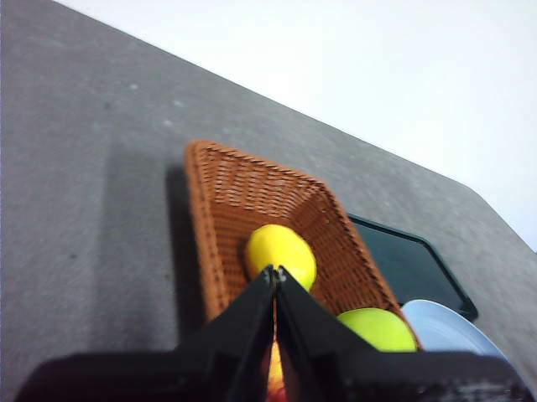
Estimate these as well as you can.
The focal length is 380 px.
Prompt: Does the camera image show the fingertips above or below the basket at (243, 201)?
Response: below

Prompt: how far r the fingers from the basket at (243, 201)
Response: about 306 mm

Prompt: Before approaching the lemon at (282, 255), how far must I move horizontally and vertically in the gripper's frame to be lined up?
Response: 6 mm right, 84 mm down

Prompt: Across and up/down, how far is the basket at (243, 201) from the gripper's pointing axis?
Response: 36 mm left, 81 mm down

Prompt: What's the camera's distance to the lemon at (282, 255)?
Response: about 322 mm

